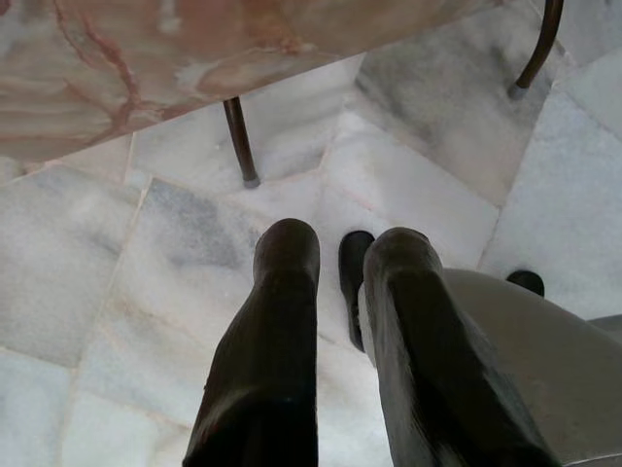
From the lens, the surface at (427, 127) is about 62.8 cm away.
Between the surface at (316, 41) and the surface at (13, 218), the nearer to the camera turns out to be the surface at (316, 41).
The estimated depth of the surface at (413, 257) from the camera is 8.8 cm.
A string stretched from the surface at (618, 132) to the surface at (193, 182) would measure 70.9 cm.
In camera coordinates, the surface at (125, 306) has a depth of 63.5 cm.
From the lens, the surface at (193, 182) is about 63.1 cm away.
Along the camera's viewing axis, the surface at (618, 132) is 64.0 cm out.
